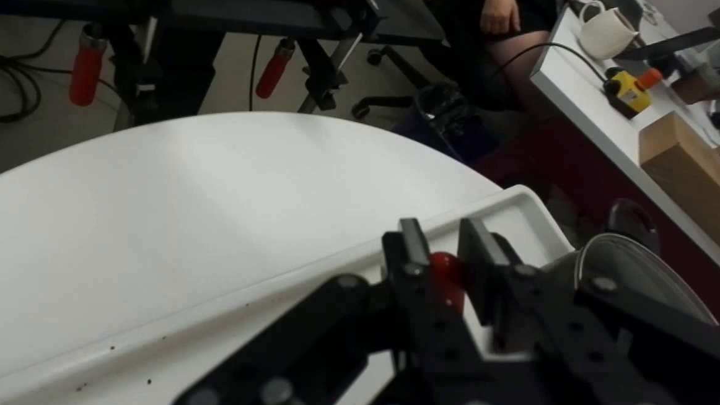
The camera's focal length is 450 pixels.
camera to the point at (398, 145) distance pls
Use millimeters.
Looks like 518 millimeters.
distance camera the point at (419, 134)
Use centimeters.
The point at (419, 134) sits about 142.9 centimeters away.
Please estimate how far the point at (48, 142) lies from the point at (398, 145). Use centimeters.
I'd say 96.9 centimeters.
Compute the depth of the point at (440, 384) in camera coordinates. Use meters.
0.081 meters.
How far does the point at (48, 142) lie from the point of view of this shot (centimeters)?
107.6 centimeters, roughly.
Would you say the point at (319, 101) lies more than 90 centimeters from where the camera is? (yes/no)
no
